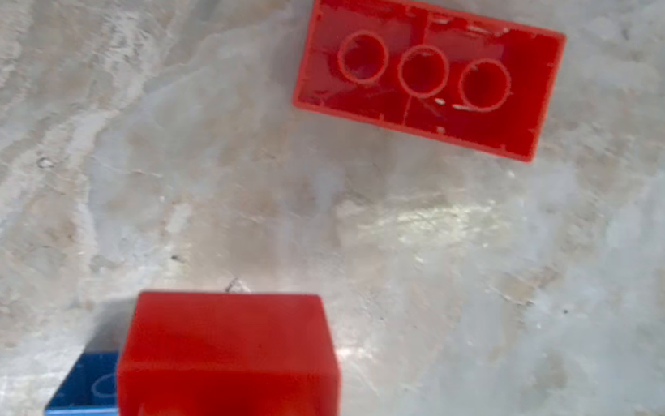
Question: Tell me: the point at x=568, y=109 or the long red lego near x=225, y=414, which is nearer the camera?
Answer: The long red lego near x=225, y=414.

Question: Who is nearer to the camera, the point at x=102, y=173 or the point at x=285, y=384?
Answer: The point at x=285, y=384.

Question: Camera distance of the point at x=654, y=62? No need to be exact.
Answer: 175 millimetres.

Question: i need the depth for the point at x=596, y=168
No need to be exact.
Answer: 180 millimetres.

